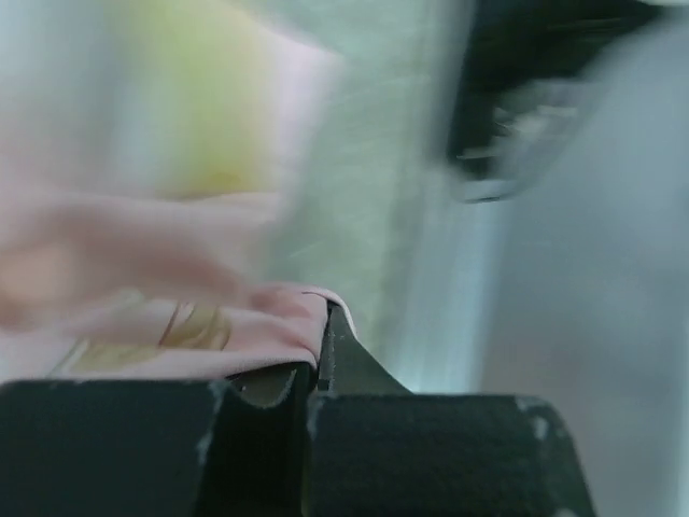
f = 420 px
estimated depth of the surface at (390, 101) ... 338 millimeters
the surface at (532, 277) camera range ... 417 millimeters
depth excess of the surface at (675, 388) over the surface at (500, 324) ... 166 millimeters
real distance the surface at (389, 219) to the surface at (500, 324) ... 155 millimeters
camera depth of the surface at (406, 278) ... 338 millimeters
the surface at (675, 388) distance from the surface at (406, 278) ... 478 millimeters
